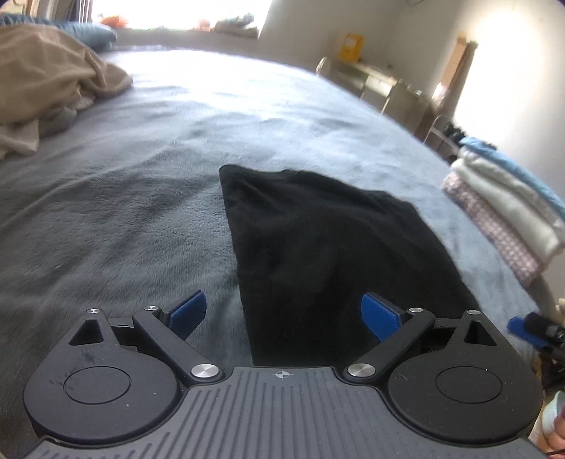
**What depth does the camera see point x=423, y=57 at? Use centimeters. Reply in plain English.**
The distance between the lens and point x=423, y=57 is 162.4 cm.

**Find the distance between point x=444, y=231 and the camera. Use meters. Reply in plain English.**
Point x=444, y=231 sits 0.342 m from the camera.

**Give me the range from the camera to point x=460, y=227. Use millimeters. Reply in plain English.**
Point x=460, y=227 appears at a camera distance of 374 mm.

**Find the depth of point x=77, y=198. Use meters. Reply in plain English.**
The z-distance from the camera to point x=77, y=198 is 0.194 m.

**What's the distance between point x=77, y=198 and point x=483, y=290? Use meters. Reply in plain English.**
The estimated distance from point x=483, y=290 to point x=77, y=198 is 0.470 m.

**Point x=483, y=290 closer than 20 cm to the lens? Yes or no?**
No

